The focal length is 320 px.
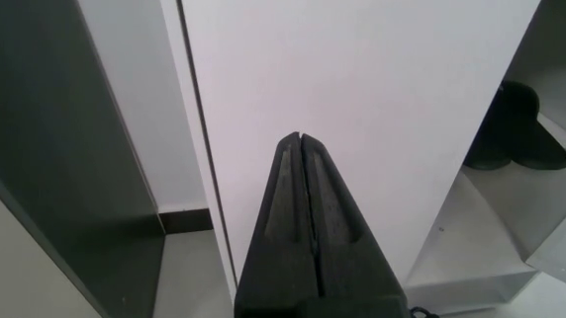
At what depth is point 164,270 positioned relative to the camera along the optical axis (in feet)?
2.284

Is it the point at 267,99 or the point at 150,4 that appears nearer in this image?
the point at 267,99

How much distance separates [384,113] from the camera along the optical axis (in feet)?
0.956

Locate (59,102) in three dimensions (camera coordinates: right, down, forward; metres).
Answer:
(-0.273, -0.070, 0.385)

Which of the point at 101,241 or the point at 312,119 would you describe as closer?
the point at 312,119

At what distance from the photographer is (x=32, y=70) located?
33.9 centimetres

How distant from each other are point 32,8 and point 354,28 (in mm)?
354

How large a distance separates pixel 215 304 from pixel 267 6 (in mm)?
593

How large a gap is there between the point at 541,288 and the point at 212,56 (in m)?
0.777

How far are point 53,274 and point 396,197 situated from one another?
0.416m

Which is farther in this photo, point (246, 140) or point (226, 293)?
point (226, 293)

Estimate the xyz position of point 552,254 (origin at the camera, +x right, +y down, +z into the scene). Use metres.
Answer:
(0.418, 0.148, 0.507)

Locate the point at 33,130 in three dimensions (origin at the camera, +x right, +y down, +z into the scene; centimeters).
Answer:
(-26.5, -3.0, 33.3)

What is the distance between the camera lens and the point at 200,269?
0.696 m

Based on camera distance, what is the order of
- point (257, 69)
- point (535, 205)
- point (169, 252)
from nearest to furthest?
point (257, 69) < point (535, 205) < point (169, 252)

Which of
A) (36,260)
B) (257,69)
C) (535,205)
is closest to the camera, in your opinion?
(257,69)

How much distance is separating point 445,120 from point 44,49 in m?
0.441

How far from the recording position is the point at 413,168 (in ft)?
1.115

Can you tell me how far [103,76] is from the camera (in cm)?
50.7

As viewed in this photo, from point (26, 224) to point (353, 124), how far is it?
344mm

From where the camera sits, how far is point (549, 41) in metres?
0.487

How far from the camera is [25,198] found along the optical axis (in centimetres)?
31.4

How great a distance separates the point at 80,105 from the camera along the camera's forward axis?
1.423ft
